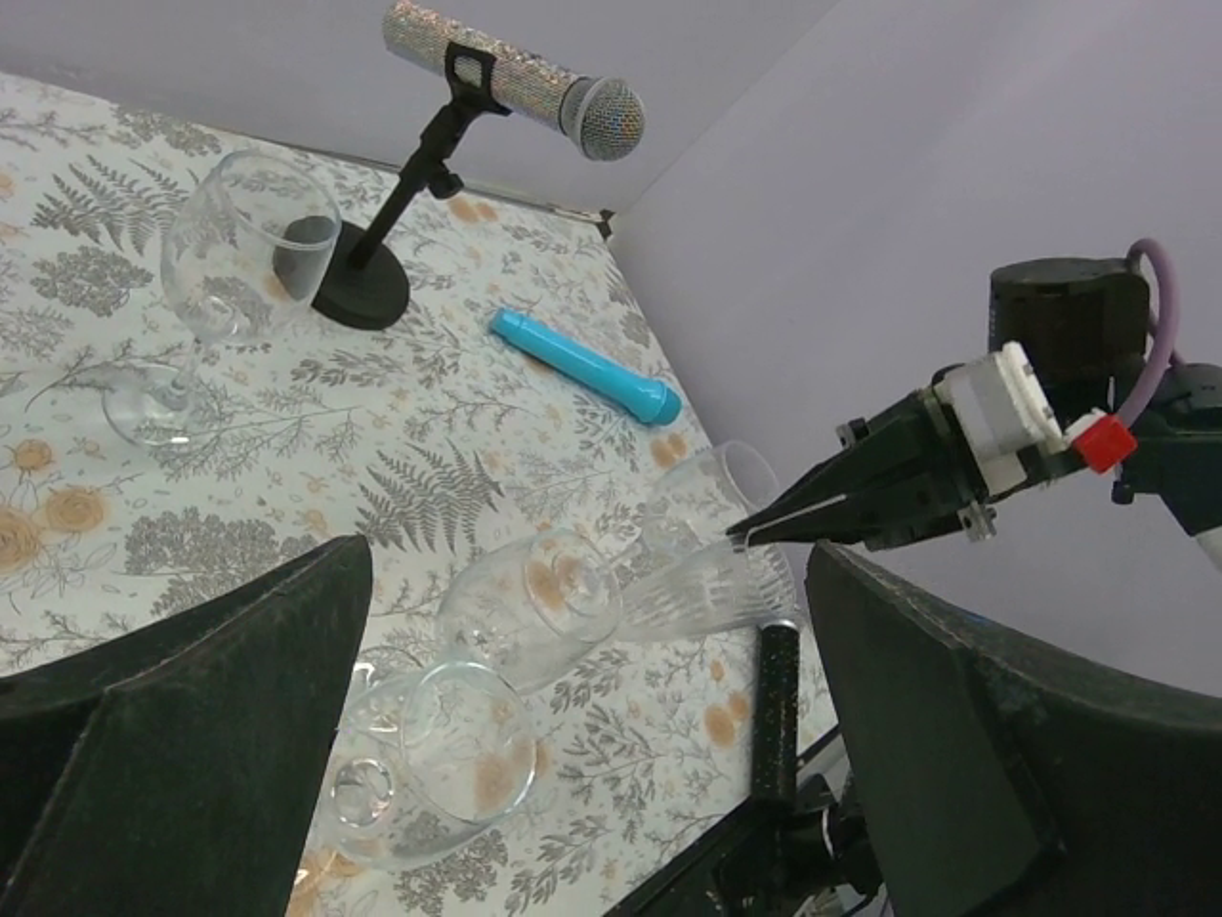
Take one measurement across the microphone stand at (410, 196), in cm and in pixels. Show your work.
Actual size ≈ 24.5 cm
Edges: (344, 323), (487, 51)
Size in the image = √((487 - 344)² + (323 - 51)²) = 307 px
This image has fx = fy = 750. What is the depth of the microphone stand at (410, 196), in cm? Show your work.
Depth = focal length · actual size / size in the image = 750 · 24.5 / 307 = 59.9 cm
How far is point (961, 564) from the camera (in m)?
0.82
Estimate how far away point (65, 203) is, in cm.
51.5
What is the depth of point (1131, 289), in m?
0.36
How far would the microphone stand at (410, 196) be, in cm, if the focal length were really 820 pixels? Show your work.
Depth = focal length · actual size / size in the image = 820 · 24.5 / 307 = 65.4 cm
